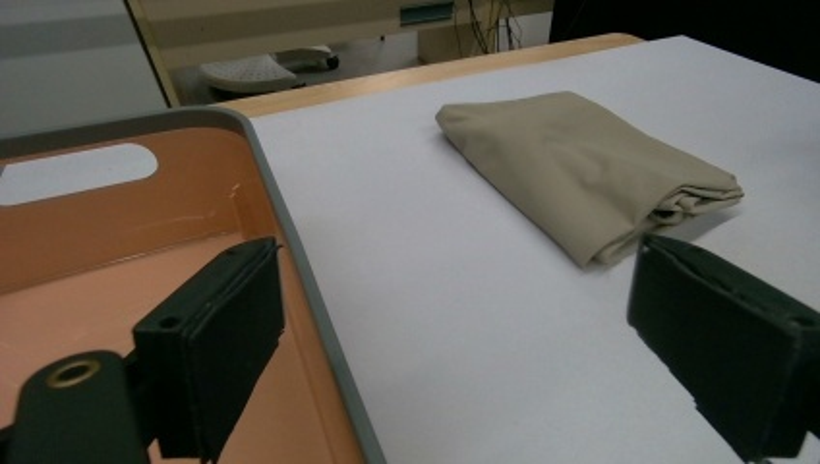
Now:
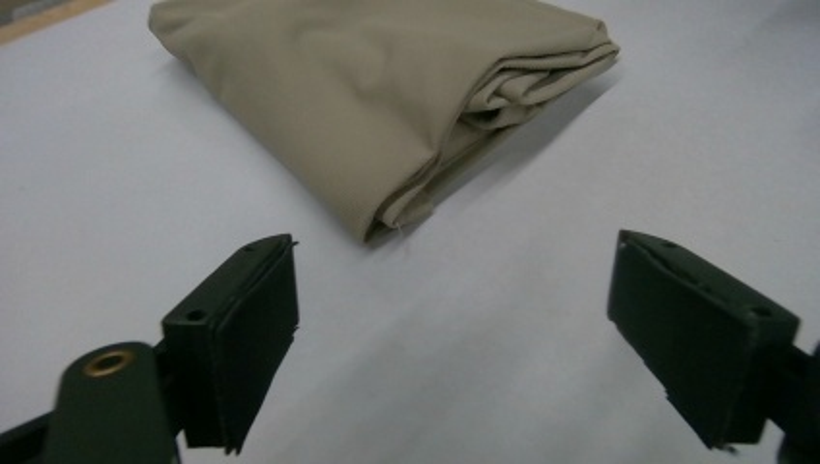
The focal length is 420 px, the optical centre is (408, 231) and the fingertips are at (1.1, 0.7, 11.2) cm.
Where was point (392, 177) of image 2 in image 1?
[608, 235]
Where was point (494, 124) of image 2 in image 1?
[666, 220]
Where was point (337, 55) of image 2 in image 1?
[569, 160]
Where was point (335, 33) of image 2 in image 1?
[566, 147]
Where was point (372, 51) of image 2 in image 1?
[590, 162]
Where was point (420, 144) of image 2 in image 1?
[626, 220]
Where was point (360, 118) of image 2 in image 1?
[585, 199]
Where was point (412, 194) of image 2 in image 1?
[616, 247]
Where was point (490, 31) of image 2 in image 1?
[668, 168]
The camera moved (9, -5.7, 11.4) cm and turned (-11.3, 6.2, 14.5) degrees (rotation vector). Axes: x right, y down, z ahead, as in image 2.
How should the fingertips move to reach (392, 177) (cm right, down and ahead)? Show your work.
Same point in image 1: (608, 235)
Lens distortion: small
With the camera's turn undone = (608, 235) rotated by (11.3, -6.2, -14.5) degrees = (544, 109)
Disparity in x = 544 - 392 = 152 px
Pixels from centre = 544 - 408 = 136 px
Depth = (focal length · move right - pixels from centre · move ahead) / disparity = (420 · 9 - 136 · 11.4) / 152 = (3780 - 1550.4) / 152 = 2229.6 / 152 = 14.7 cm
Right of the camera = (x - centre x) · depth / focal length = (392 - 408) · 14.7 / 420 = -0.6 cm
Down from the camera = (y - centre y) · depth / focal length = (177 - 231) · 14.7 / 420 = -1.9 cm
From the fingertips = (right, down, depth) - fingertips = (-0.6, -1.9, 14.7) - (1.1, 0.7, 11.2) = (-1.7, -2.6, 3.5) cm
Between the fingers? no
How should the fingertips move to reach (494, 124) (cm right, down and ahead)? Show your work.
Same point in image 1: (666, 220)
Lens distortion: small
With the camera's turn undone = (666, 220) rotated by (11.3, -6.2, -14.5) degrees = (595, 81)
Disparity in x = 595 - 494 = 101 px
Pixels from centre = 595 - 408 = 187 px
Depth = (focal length · move right - pixels from centre · move ahead) / disparity = (420 · 9 - 187 · 11.4) / 101 = (3780 - 2131.8) / 101 = 1648.2 / 101 = 16.3 cm
Right of the camera = (x - centre x) · depth / focal length = (494 - 408) · 16.3 / 420 = 3.3 cm
Down from the camera = (y - centre y) · depth / focal length = (124 - 231) · 16.3 / 420 = -4.2 cm
From the fingertips = (right, down, depth) - fingertips = (3.3, -4.2, 16.3) - (1.1, 0.7, 11.2) = (2.2, -4.9, 5.1) cm
Between the fingers? no
